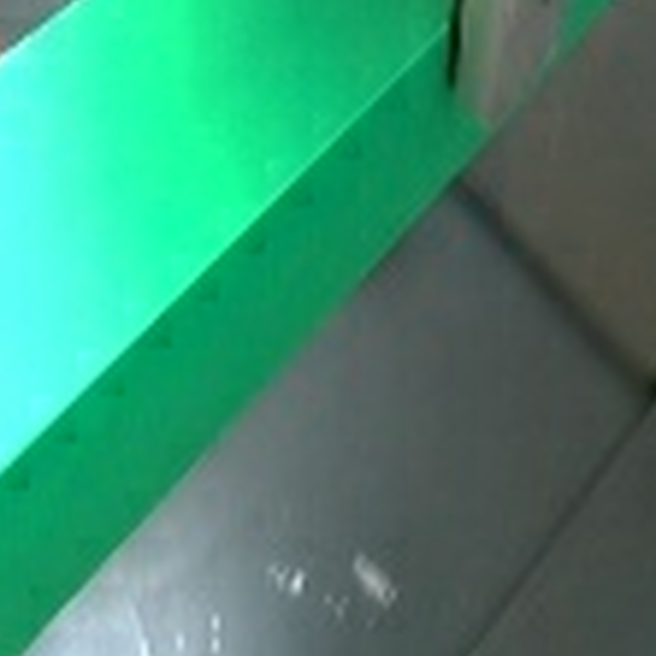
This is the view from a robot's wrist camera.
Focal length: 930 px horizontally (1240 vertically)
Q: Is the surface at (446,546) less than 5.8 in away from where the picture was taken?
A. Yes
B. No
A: B. No
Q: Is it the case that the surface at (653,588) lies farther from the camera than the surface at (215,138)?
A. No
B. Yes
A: B. Yes
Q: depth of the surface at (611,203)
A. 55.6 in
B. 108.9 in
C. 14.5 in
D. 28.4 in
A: C. 14.5 in
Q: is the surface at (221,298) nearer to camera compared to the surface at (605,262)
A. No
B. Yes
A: B. Yes
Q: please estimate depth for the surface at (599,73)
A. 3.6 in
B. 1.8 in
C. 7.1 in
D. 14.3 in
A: D. 14.3 in
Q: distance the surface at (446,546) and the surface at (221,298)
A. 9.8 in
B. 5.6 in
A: A. 9.8 in
